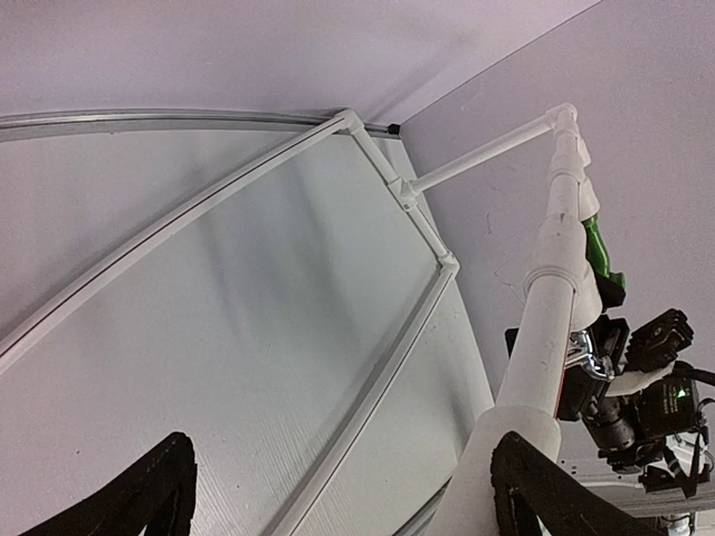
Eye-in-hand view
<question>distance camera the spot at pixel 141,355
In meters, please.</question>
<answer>0.371 meters</answer>
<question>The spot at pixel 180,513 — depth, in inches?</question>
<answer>3.1 inches</answer>
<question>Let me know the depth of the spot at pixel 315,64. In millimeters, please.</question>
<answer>527 millimeters</answer>
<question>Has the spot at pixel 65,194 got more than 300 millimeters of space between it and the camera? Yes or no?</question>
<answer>yes</answer>
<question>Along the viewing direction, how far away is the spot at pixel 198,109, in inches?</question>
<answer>20.4 inches</answer>
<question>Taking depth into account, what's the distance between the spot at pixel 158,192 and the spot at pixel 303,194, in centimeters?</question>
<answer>23.3 centimeters</answer>
